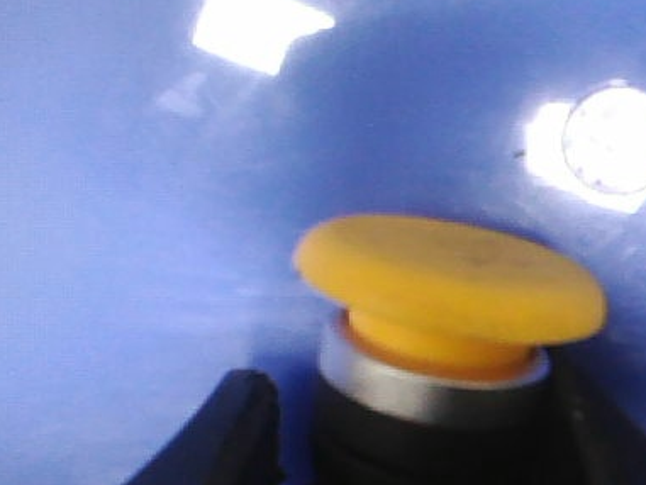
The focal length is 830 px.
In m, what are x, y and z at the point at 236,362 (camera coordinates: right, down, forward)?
(-0.013, 0.018, 0.129)

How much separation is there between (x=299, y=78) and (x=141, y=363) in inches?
1.95

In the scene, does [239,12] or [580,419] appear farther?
[239,12]

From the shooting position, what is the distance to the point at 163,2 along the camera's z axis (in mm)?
122

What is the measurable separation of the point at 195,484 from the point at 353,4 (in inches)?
2.67

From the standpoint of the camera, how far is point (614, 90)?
0.114m

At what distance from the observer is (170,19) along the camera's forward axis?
4.80 inches

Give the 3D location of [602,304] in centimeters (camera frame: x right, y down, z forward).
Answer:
(3.6, 0.8, 10.5)

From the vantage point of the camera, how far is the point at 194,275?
127 mm

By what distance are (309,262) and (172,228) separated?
2.7 cm

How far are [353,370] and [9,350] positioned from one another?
2.33 inches

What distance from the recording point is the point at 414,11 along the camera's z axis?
0.117 meters

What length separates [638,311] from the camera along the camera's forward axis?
119mm

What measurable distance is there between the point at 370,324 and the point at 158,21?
2.12 inches

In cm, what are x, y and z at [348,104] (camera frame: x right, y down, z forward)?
(0.4, -2.0, 12.0)

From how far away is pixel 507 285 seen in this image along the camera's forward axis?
0.329 feet

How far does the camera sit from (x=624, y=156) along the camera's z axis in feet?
0.378

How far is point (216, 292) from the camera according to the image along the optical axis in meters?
0.127

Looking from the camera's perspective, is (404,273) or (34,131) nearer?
(404,273)
